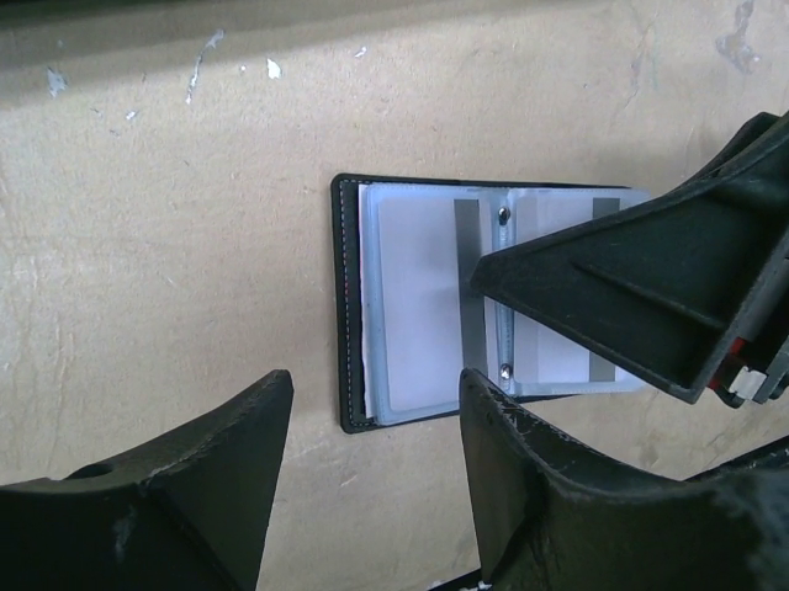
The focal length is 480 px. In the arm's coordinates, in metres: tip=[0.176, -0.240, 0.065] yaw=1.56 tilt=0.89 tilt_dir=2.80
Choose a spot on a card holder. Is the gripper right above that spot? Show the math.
Card holder: at (412, 237)
Spot straight below the gripper: (331, 359)
Offset right in the picture ≈ 0.030 m
Offset up in the picture ≈ 0.050 m
Picture right, in the arm's axes = (cos(yaw), sin(yaw)) = (cos(1.56), sin(1.56)) = (0.011, 1.000)
Picture up, in the arm's axes = (-sin(yaw), cos(yaw)) = (-1.000, 0.011)
Move = offset right * picture right + offset up * picture up = 0.030 * (0.011, 1.000) + 0.050 * (-1.000, 0.011) = (-0.050, 0.031) m
Target = tip + move = (0.176, -0.240) + (-0.050, 0.031) = (0.126, -0.209) m
Length of the move = sqrt((-0.050)^2 + 0.031^2) = 0.059 m
Lined up (within 0.02 m)? 0.059 >= 0.02, so no
